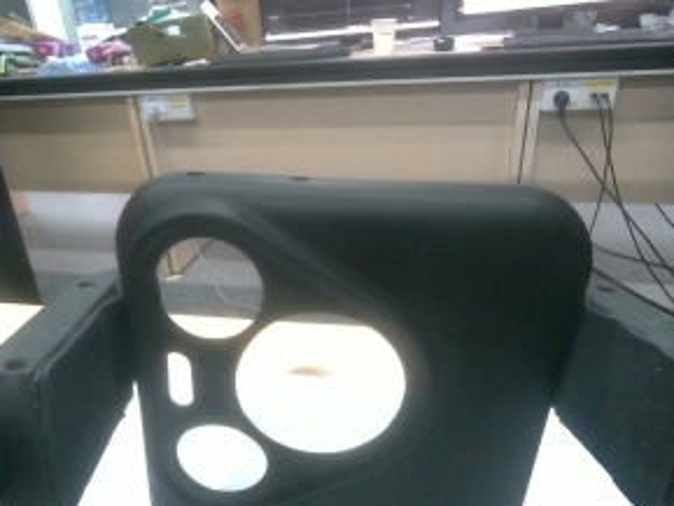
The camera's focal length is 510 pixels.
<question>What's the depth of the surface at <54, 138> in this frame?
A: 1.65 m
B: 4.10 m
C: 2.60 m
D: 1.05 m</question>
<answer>A</answer>
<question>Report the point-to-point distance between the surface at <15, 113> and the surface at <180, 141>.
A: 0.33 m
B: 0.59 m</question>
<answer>B</answer>
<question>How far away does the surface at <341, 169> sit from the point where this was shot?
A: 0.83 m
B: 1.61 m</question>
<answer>B</answer>
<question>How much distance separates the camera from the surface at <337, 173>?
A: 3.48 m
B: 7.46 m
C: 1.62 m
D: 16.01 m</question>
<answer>C</answer>
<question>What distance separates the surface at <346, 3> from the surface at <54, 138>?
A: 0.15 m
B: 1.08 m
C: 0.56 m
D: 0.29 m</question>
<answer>B</answer>
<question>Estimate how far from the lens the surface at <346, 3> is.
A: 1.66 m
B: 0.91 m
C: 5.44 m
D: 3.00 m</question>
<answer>A</answer>
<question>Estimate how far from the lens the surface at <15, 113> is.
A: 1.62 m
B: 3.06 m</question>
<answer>A</answer>
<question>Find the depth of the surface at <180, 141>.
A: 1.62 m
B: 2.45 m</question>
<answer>A</answer>
